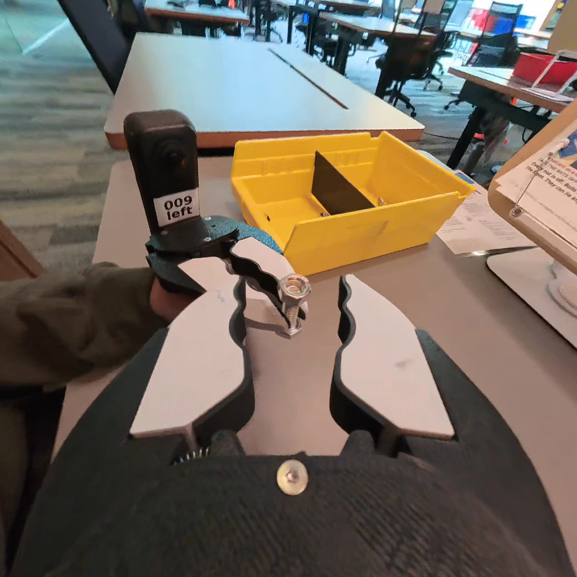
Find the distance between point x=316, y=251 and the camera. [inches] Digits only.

13.0

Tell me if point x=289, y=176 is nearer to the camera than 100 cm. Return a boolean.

True

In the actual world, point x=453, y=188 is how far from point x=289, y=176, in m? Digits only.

0.257

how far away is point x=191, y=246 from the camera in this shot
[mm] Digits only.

204

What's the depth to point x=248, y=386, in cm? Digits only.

7.2

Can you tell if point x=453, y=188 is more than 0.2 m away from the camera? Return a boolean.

True

